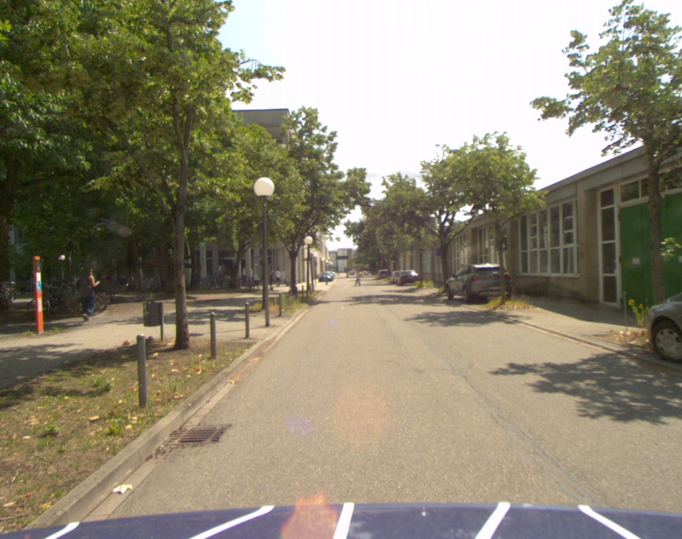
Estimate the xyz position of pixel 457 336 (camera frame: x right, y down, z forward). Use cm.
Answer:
(285, 162, 1110)

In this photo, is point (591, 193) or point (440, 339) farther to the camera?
point (591, 193)

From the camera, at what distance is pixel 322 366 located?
802cm

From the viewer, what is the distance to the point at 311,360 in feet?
28.4

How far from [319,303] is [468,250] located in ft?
50.0

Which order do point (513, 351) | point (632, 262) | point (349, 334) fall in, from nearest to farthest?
1. point (513, 351)
2. point (349, 334)
3. point (632, 262)

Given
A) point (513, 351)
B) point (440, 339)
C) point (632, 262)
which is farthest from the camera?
point (632, 262)

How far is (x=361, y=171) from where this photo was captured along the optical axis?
2594 cm

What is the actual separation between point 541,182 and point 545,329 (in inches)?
210

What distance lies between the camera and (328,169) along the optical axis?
28.0 m

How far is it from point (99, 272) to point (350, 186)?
4037cm

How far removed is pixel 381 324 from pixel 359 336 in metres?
2.23

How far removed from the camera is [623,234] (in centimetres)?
1497

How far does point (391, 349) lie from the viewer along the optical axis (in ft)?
31.3

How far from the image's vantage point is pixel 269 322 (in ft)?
42.4

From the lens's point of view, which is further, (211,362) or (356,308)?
(356,308)

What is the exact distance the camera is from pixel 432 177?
2487 cm

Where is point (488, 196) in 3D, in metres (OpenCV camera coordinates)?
(5.22, -2.54, 16.03)

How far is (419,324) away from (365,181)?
15918mm

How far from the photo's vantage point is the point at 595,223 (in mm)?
16299

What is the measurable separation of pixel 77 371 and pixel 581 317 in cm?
1394

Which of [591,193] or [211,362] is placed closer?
[211,362]

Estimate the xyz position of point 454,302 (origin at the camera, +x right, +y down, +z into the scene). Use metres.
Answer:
(5.40, 1.56, 21.50)
